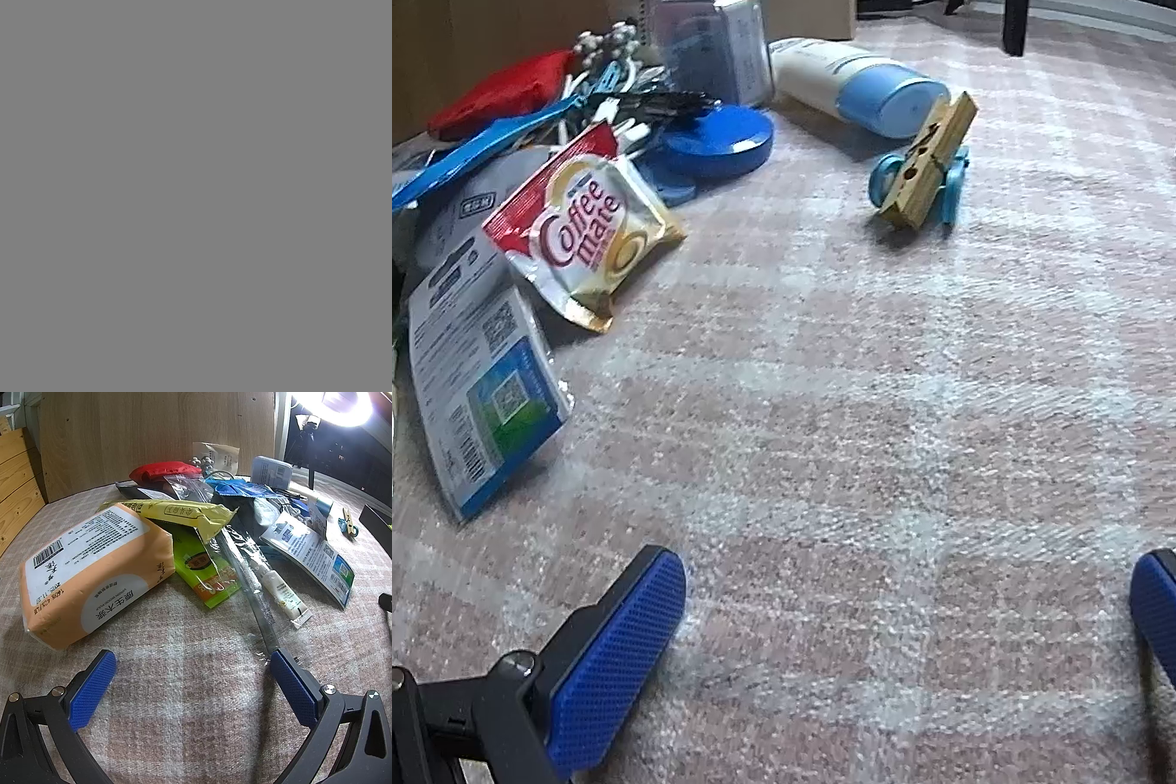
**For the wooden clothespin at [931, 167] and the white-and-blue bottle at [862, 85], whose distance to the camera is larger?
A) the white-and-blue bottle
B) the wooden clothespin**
A) the white-and-blue bottle

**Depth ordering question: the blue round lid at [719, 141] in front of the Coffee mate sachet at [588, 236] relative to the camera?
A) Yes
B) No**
B) No

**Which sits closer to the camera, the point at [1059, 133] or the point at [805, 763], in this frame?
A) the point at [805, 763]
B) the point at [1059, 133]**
A) the point at [805, 763]

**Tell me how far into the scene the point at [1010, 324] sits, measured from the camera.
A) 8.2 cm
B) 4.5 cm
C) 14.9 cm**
C) 14.9 cm

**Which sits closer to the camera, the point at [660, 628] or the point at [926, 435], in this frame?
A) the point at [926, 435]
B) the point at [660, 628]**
B) the point at [660, 628]

